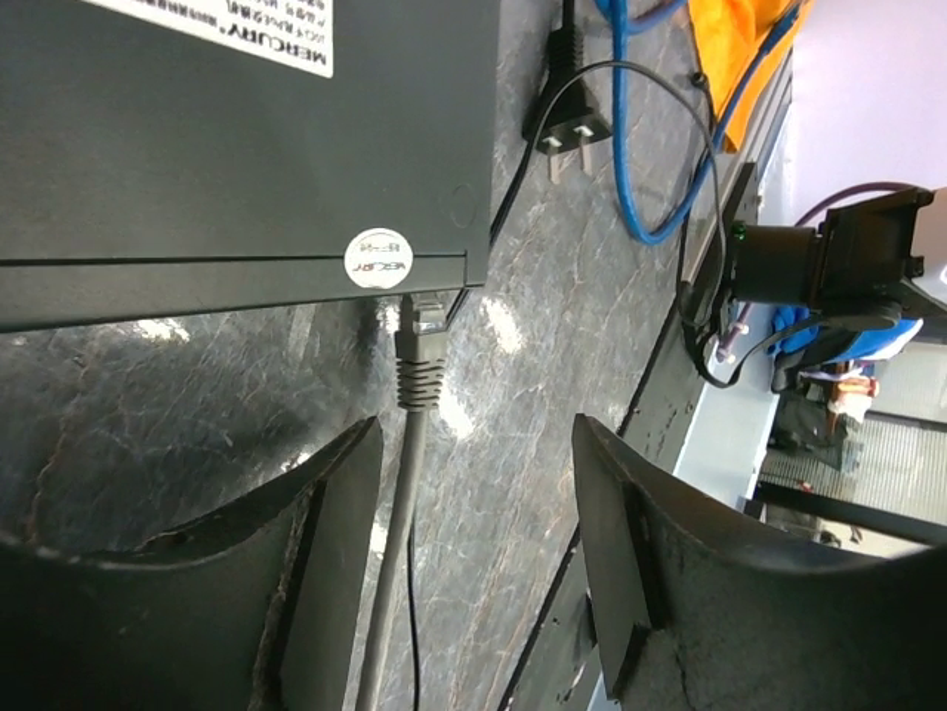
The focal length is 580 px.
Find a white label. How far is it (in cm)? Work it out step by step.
Position in the image: (379, 258)
Edge pixels: (378, 228), (378, 288)
Apparent size = 288 - 228 = 60 px
True size ≈ 1.2 cm
Distance = focal length × true size / apparent size = 580 × 1.2 / 60 = 11.6 cm
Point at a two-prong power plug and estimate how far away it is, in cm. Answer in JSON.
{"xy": [573, 126], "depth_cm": 20.1}
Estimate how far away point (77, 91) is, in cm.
7.4
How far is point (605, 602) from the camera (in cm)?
10.9
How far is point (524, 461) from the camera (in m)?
0.249
